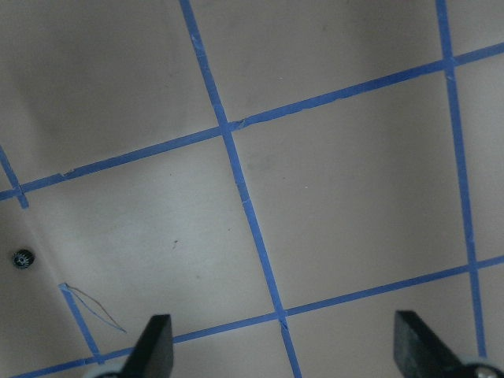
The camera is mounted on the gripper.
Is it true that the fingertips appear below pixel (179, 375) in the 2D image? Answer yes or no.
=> No.
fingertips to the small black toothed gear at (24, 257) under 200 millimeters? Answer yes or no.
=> No.
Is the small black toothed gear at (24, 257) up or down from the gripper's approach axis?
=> Down.
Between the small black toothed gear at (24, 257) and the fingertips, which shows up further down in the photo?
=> The fingertips.
